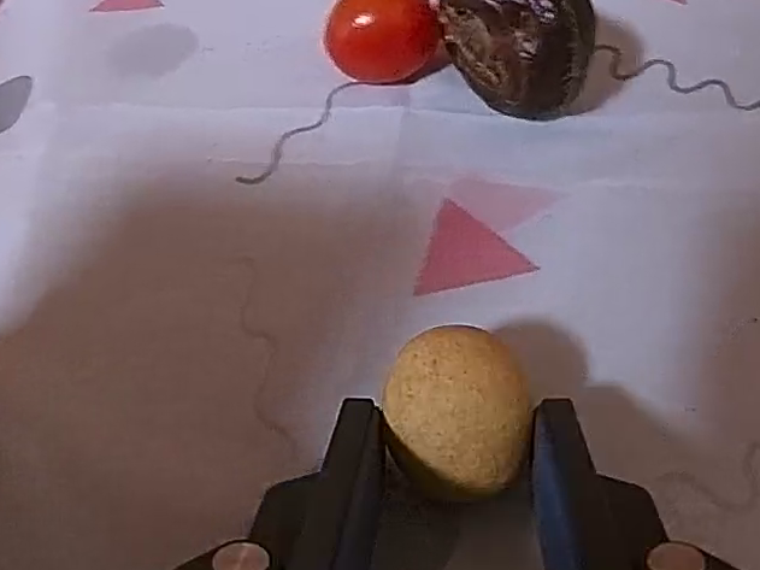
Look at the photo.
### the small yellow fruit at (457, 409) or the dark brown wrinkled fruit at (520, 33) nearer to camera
the small yellow fruit

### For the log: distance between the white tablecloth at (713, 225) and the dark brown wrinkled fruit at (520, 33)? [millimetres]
62 millimetres

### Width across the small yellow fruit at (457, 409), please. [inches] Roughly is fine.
1 inch

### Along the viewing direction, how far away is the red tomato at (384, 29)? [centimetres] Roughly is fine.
19 centimetres

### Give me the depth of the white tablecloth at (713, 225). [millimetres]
159 millimetres

